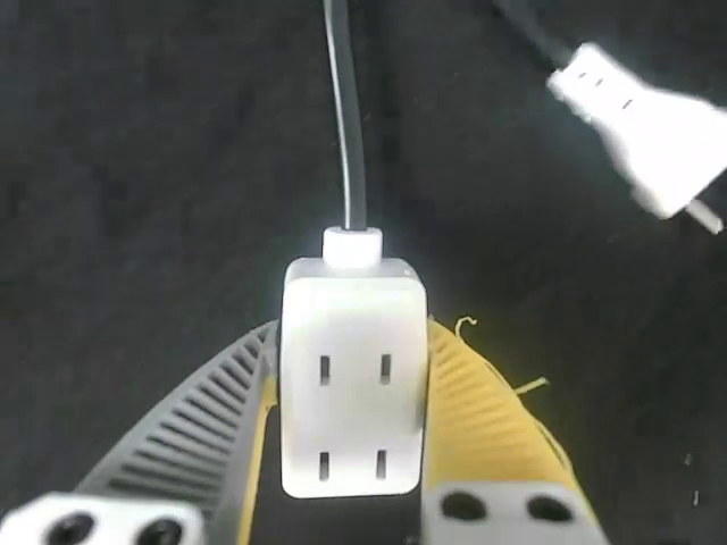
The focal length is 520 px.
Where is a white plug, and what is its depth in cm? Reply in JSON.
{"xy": [354, 305], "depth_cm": 10.8}
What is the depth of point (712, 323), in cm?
13.7
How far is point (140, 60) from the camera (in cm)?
11.0
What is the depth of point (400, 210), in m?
0.125
